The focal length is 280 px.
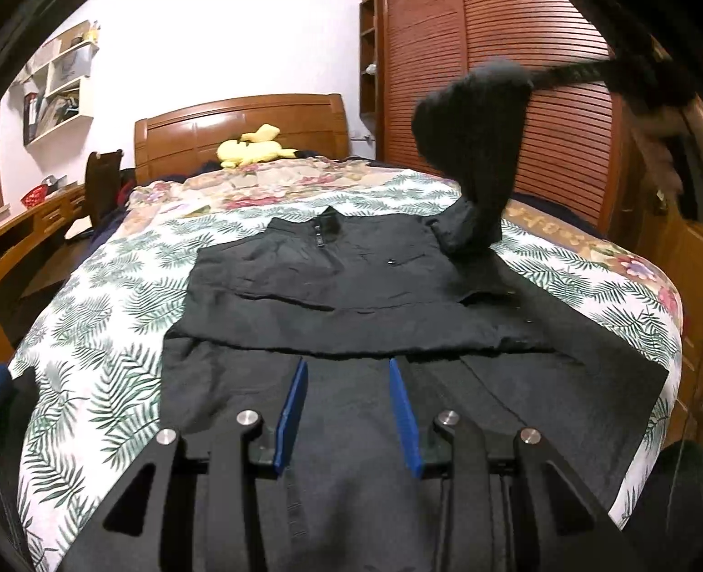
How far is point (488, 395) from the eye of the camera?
21.4 cm

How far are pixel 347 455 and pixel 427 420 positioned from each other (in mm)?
130

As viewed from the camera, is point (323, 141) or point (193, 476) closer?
point (193, 476)

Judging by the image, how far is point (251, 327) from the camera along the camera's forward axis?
0.30m

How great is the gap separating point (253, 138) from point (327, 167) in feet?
1.68

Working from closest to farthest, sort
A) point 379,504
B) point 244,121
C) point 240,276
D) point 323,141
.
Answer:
point 379,504 → point 240,276 → point 244,121 → point 323,141

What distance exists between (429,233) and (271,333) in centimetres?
39.3

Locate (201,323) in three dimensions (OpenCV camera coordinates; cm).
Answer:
(-18.3, 4.4, 30.3)

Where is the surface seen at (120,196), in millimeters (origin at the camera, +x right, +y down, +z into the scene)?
(-1232, -490, 1049)

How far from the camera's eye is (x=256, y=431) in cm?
7.1

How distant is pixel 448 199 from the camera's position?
0.79 meters

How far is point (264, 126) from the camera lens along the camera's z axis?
1.47 metres

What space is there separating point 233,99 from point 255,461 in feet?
6.60

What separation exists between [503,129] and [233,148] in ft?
5.21

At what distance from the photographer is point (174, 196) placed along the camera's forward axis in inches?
44.90

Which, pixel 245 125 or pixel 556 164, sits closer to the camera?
pixel 556 164

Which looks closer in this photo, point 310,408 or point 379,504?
point 379,504

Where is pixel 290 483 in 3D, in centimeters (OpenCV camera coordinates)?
(-4.2, 13.7, 15.5)

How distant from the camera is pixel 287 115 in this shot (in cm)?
158.7

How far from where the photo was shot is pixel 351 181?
114.2cm

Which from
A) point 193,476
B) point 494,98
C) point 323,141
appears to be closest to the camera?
point 193,476

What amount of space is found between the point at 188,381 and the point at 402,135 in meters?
1.63

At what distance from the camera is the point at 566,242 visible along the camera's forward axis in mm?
528
